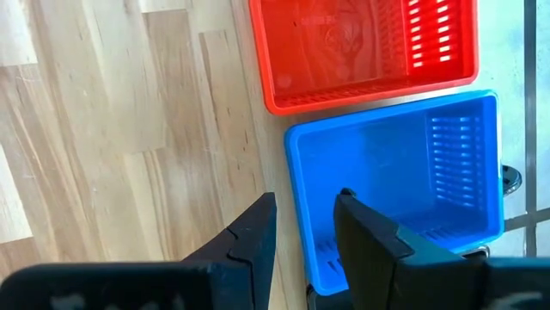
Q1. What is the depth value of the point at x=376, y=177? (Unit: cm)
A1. 31.3 cm

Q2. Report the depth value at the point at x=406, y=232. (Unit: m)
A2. 0.073 m

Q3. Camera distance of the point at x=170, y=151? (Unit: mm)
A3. 265 mm

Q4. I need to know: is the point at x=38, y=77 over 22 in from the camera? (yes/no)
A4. no

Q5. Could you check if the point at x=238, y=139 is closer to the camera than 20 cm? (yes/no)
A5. no

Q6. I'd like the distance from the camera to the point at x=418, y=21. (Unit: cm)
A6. 24.6 cm

